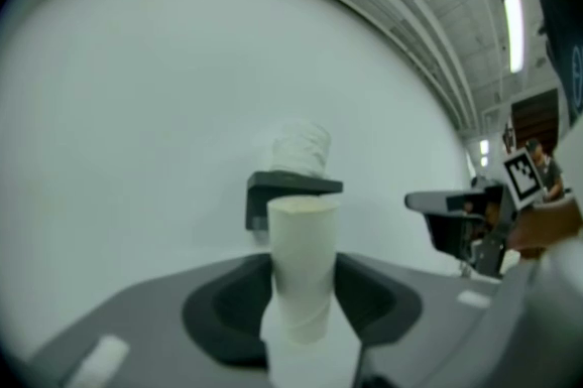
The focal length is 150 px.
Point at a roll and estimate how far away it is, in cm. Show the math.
Location: (303, 145)
Opposite edges: (273, 143), (327, 152)
Apparent span = √((327 - 273)² + (152 - 143)²) = 55 px
Physical span ≈ 10.1 cm
Distance from the camera = focal length × physical span / apparent span = 150 × 10.1 / 55 = 27.5 cm
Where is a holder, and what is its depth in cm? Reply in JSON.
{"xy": [292, 187], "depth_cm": 23.6}
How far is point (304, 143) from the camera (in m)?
0.253
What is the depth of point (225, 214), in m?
0.261
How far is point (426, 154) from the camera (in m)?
0.772
